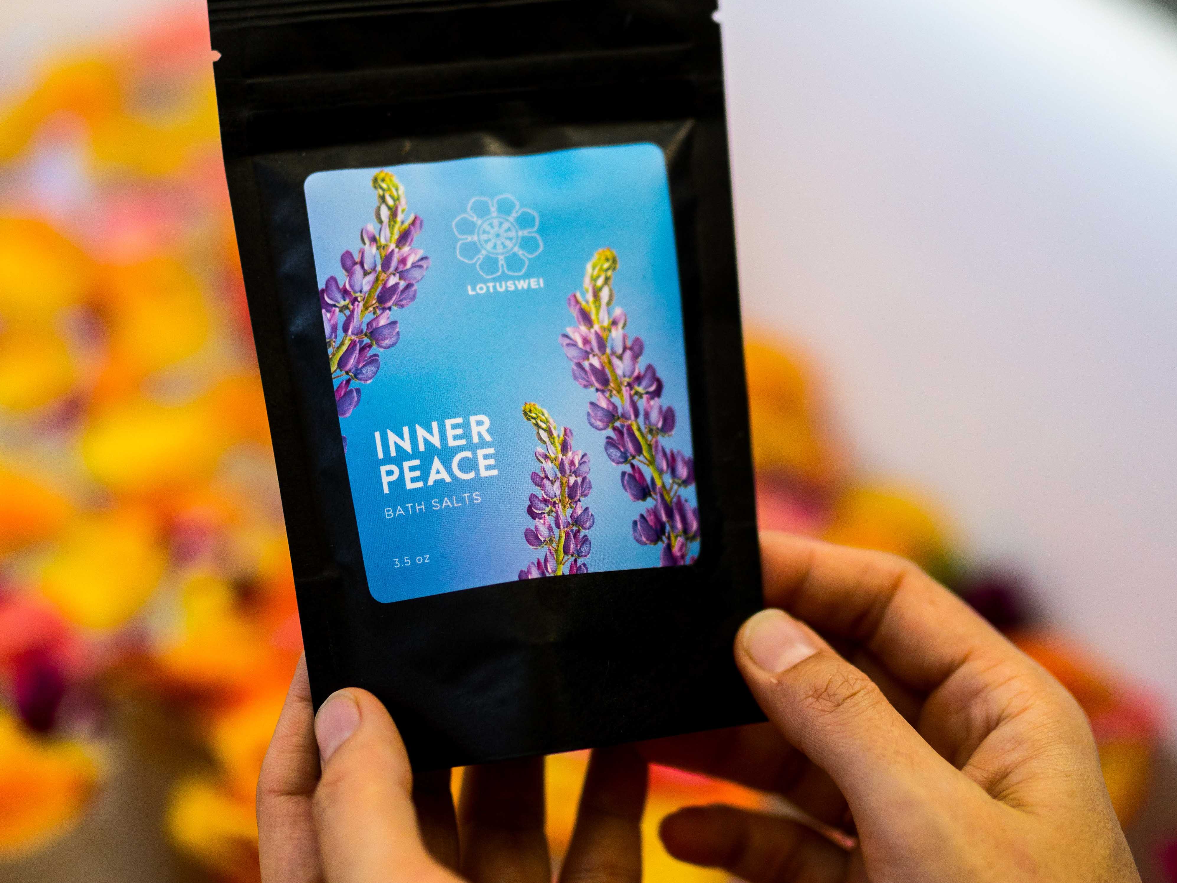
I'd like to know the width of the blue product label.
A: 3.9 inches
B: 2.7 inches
B
